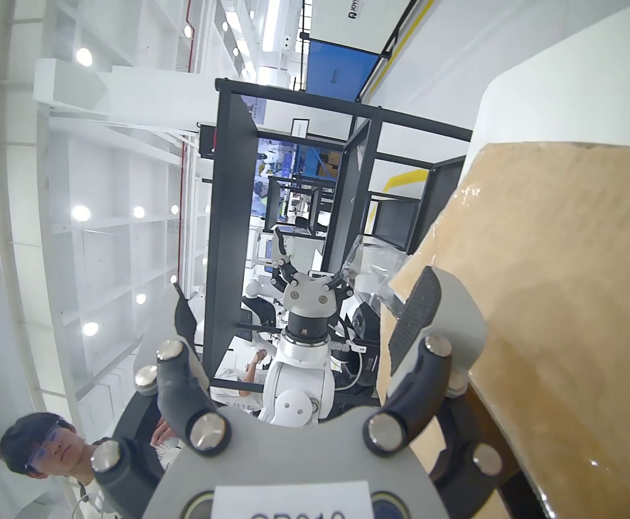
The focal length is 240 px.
**Question:** How far apart, point to point, are the point at column 202, row 88 and the point at column 221, row 115?
[1] 471.7 cm
[2] 239.7 cm
[3] 336.3 cm
[4] 661.6 cm
**Answer:** [3] 336.3 cm

**Question:** Is the point at column 221, row 115 at less than 30 cm from the camera?
[1] No
[2] Yes
**Answer:** [1] No

**Question:** camera to the point at column 120, row 80 distance pls
[1] 299.1 cm
[2] 163.6 cm
**Answer:** [1] 299.1 cm

